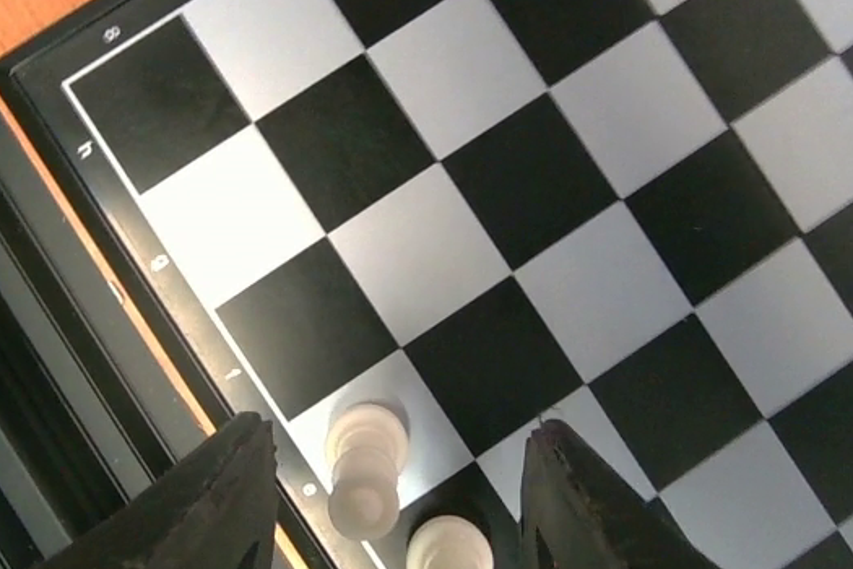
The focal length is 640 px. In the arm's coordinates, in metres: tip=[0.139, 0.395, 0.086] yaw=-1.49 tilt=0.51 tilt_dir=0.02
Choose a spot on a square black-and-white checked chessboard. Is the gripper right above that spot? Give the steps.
Square black-and-white checked chessboard: pixel (545, 132)
Spot straight below the gripper: (399, 387)
Error right in the image ~ 0.034 m
Error up in the image ~ 0.059 m
Image right, in the arm's axes = (cos(yaw), sin(yaw)) = (cos(-1.49), sin(-1.49)) = (0.081, -0.997)
Image up, in the arm's axes = (-sin(yaw), cos(yaw)) = (0.997, 0.081)
Move = error right * image right + error up * image up = 0.034 * (0.081, -0.997) + 0.059 * (0.997, 0.081) = (0.062, -0.029) m
New position = tip + move = (0.139, 0.395) + (0.062, -0.029) = (0.201, 0.366) m
Distance to move = sqrt(0.062**2 + (-0.029)**2) = 0.068 m
Lined up (within 0.02 m)? 0.068 >= 0.02, so no
